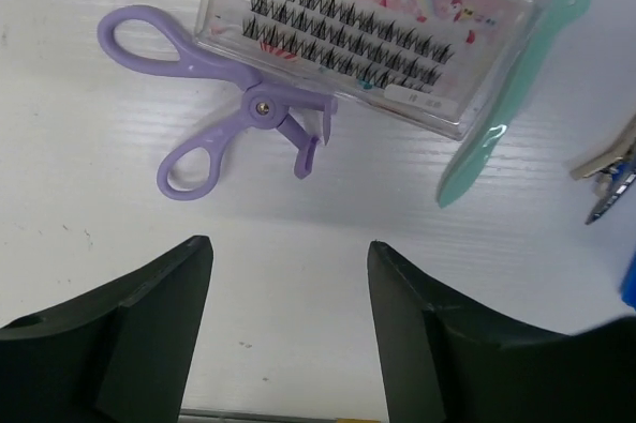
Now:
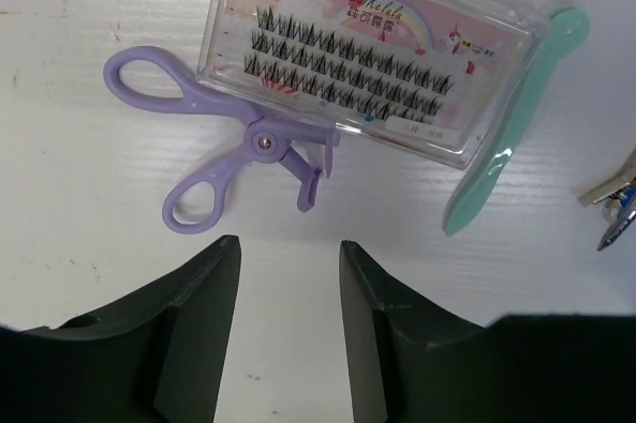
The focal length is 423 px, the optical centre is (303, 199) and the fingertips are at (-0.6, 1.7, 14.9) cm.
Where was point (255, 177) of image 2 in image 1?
[252, 143]
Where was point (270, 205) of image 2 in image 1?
[267, 171]
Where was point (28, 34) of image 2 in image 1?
out of view
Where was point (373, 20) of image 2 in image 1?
out of view
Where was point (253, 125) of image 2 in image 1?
[251, 90]
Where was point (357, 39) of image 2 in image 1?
[358, 3]
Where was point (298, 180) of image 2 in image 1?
[295, 146]
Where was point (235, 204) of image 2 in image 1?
[231, 170]
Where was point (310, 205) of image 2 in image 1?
[307, 172]
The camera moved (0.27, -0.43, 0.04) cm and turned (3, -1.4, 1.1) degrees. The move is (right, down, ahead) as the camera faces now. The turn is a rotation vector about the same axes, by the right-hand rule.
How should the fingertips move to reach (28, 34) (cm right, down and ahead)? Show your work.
Same point in image 1: out of view, so can't triangulate
Estimated depth ≈ 16.5 cm
Right of the camera ≈ -10.9 cm
Down from the camera ≈ -6.6 cm
Offset = (right, down, depth) - fingertips = (-10.9, -6.6, 16.5) - (-0.6, 1.7, 14.9) = (-10.3, -8.3, 1.6) cm
Between the fingers? no
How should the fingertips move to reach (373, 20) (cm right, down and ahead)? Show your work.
Same point in image 1: out of view, so can't triangulate
Estimated depth ≈ 15.7 cm
Right of the camera = (x - centre x) × depth / focal length = (373 - 303) × 15.7 / 423 = 2.6 cm
Down from the camera = (y - centre y) × depth / focal length = (20 - 199) × 15.7 / 423 = -6.6 cm
Offset = (right, down, depth) - fingertips = (2.6, -6.6, 15.7) - (-0.6, 1.7, 14.9) = (3.2, -8.3, 0.8) cm
Between the fingers? no
